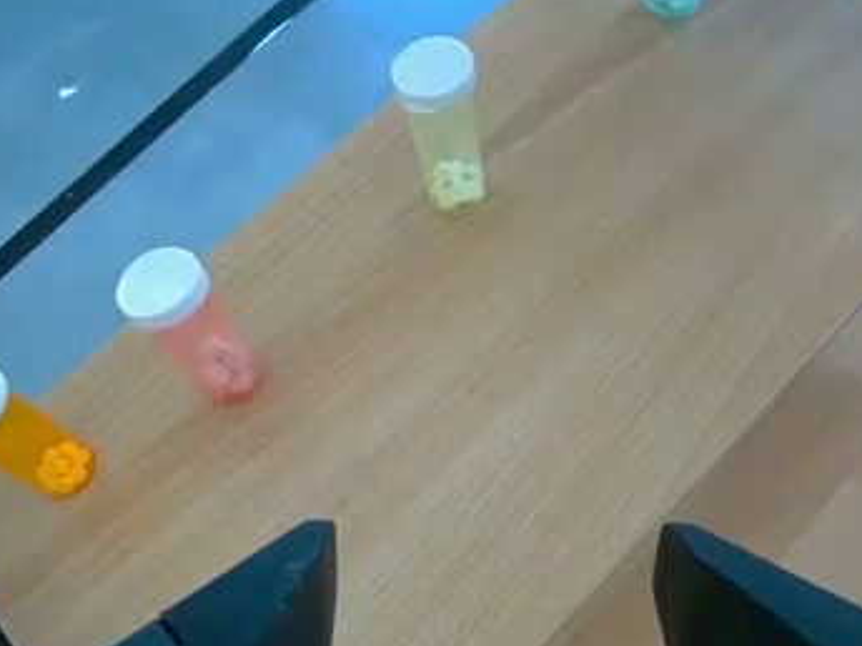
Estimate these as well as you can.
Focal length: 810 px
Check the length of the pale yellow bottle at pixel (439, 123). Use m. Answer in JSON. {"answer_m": 0.06}
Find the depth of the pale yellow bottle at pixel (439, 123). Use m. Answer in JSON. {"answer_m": 0.27}
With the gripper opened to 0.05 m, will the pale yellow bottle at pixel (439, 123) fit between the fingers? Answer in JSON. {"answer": true}
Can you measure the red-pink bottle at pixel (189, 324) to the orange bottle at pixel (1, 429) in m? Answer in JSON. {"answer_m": 0.07}
